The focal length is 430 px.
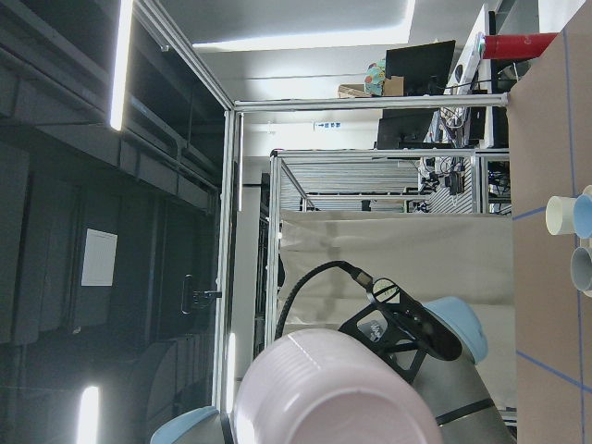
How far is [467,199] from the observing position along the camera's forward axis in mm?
2016

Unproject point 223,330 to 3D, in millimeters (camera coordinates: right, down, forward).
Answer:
(-243, 363, 1410)

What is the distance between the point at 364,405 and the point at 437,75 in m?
2.211

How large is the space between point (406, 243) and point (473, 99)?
0.729 m

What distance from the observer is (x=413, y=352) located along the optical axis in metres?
0.414

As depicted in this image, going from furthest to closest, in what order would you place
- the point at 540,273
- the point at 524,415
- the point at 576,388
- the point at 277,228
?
1. the point at 277,228
2. the point at 524,415
3. the point at 540,273
4. the point at 576,388

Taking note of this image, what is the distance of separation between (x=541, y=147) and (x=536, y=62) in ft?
0.772

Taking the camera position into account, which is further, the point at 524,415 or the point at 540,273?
the point at 524,415

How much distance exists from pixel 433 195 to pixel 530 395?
183.1 cm

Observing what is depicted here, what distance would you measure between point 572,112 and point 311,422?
99.4 cm

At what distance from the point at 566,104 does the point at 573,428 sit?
2.348ft

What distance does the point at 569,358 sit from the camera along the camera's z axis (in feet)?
3.079

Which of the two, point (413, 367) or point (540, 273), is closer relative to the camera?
point (413, 367)

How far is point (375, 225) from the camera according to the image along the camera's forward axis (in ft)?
6.321

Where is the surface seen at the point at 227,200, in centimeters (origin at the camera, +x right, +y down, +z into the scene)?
(-23.6, -6.9, 144.1)

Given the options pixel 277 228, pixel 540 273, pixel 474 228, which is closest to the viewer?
pixel 540 273

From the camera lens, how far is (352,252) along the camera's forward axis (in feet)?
6.356

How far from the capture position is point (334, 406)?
23.5 cm

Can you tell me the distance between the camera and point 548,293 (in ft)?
3.442

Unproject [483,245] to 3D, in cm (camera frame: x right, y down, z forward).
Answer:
(79.8, 10.7, 183.4)

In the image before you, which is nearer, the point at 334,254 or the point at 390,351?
the point at 390,351

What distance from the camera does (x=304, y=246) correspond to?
6.493 feet

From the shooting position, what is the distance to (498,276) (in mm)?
1812
